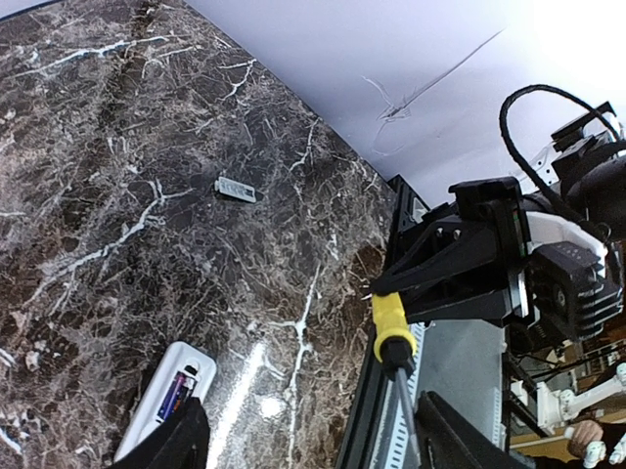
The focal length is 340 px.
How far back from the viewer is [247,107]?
1.678 ft

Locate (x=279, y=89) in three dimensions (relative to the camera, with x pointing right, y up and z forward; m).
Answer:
(-0.049, 0.278, 0.596)

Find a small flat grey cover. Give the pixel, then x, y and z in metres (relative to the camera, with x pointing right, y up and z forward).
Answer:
(236, 189), at (-0.087, 0.059, 0.415)

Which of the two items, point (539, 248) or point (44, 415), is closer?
point (539, 248)

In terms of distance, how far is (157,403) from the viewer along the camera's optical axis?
23.7 cm

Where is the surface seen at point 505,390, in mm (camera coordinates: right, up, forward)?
(507, -391, 684)

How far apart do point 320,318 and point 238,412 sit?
16.6 centimetres

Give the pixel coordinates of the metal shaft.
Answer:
(406, 415)

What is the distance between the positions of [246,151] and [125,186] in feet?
0.633

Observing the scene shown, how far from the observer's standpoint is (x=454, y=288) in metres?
0.198

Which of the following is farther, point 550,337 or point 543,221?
point 550,337

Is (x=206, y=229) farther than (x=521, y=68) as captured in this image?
No

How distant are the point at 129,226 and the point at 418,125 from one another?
60.4cm

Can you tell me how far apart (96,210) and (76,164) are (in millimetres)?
59

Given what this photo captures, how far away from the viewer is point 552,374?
94.07 inches

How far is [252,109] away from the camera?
0.517 metres

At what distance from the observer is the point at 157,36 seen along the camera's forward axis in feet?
1.465

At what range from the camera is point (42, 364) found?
7.91 inches

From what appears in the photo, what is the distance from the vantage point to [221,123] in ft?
1.500
